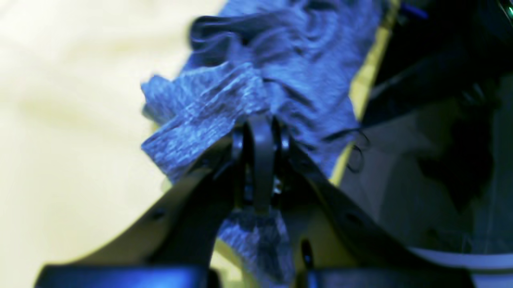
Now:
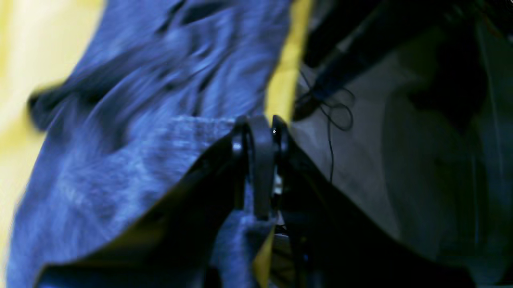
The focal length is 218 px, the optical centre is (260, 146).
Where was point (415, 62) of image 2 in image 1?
[431, 131]
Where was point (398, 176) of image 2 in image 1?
[391, 231]
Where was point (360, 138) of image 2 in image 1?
[365, 183]
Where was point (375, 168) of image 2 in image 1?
[372, 216]
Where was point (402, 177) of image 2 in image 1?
[395, 233]
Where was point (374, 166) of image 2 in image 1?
[371, 214]
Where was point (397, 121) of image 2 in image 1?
[403, 179]
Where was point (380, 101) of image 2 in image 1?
[392, 155]
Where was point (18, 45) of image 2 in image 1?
out of view
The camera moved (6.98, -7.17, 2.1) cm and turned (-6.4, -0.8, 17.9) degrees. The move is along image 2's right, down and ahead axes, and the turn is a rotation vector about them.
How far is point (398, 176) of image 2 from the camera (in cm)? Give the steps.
Match in image 1: (391, 231)
Lens distortion: small
Corrected for the turn = (391, 231) rotated by (6.4, 0.8, -17.9) degrees = (407, 162)
Disparity in y = 162 − 176 = -14 px
Pixels from centre = 162 − 146 = 16 px
Depth = (focal length × move down − pixels from centre × move ahead) ÷ disparity = (218 × (-7.17) − 16 × 2.1) ÷ (-14) = (-1563.06 − 33.6) ÷ (-14) = -1596.66 ÷ (-14) = 114.0 cm
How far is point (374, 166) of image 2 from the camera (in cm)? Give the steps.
Match in image 1: (371, 214)
Lens distortion: small
Corrected for the turn = (371, 214) rotated by (6.4, 0.8, -17.9) degrees = (384, 152)
Disparity in y = 152 − 166 = -14 px
Pixels from centre = 152 − 146 = 6 px
Depth = (focal length × move down − pixels from centre × move ahead) ÷ disparity = (218 × (-7.17) − 6 × 2.1) ÷ (-14) = (-1563.06 − 12.6) ÷ (-14) = -1575.66 ÷ (-14) = 112.5 cm
